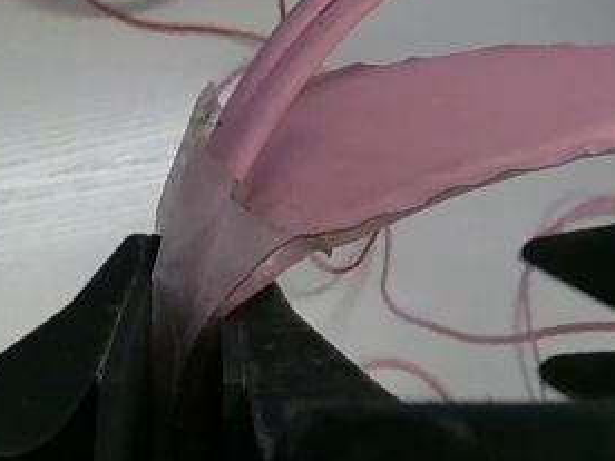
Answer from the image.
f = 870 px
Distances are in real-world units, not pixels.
dist the point at column 27, row 206 to the point at column 199, row 23? Answer in a sentence.
The Euclidean distance from the point at column 27, row 206 to the point at column 199, row 23 measures 7.1 inches.
Distance from camera: which is greater, the point at column 199, row 23 or the point at column 558, row 188? Answer in a sentence.
Comparing the point at column 199, row 23 with the point at column 558, row 188, the object at greater depth is the point at column 558, row 188.
How far back from the lens is the point at column 27, row 206? Answer in a sentence.
The estimated depth of the point at column 27, row 206 from the camera is 19.8 inches.
Depth-wise, which is further back, the point at column 208, row 36 or the point at column 181, row 263? Answer in a sentence.
Of the pair the point at column 208, row 36 and the point at column 181, row 263, the one farther out is the point at column 208, row 36.
Along the viewing direction, how far away is the point at column 326, row 270? Answer in a sentence.
The estimated depth of the point at column 326, row 270 from the camera is 23.7 inches.
Less than 9 inches from the camera: is that where the point at column 569, row 119 is? Reply YES or NO.
YES
